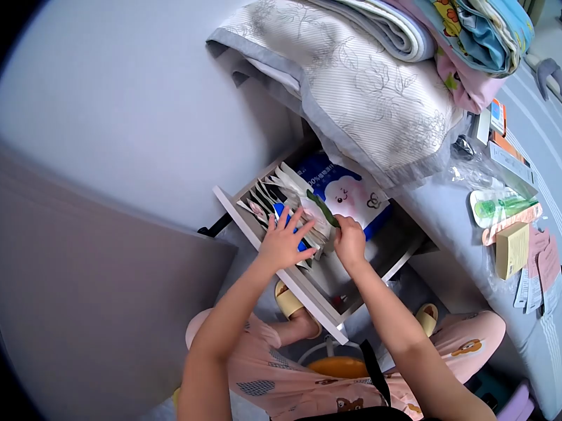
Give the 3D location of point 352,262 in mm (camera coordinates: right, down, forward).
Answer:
(142, 106, 409)

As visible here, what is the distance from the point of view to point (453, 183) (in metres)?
0.29

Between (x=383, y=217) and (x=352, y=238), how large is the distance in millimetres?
221

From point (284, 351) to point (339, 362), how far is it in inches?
11.79

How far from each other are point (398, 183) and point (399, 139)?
0.08 m

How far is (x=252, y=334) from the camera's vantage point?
1.360ft

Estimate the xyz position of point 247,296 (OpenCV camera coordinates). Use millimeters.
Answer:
(-62, 151, 358)

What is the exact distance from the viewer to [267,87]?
40.7 centimetres

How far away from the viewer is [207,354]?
274 mm

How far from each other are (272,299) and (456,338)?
0.63m

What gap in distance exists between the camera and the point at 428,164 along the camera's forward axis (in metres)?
0.23

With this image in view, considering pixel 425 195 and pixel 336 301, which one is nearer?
pixel 425 195

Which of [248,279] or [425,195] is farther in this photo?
[248,279]

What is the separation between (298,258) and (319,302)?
0.462ft

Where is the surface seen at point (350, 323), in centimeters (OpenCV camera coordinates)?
(23.8, 40.2, 66.3)

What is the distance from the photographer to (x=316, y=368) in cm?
48.0

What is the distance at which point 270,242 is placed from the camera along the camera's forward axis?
1.479ft

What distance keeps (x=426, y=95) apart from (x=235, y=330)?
454 mm

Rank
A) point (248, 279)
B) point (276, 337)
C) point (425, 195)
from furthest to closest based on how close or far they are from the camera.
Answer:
point (276, 337)
point (248, 279)
point (425, 195)

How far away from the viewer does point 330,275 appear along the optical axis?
2.094 ft

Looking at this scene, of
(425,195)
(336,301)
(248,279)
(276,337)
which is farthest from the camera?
(336,301)

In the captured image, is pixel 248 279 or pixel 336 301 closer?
pixel 248 279

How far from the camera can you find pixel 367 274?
0.39 m
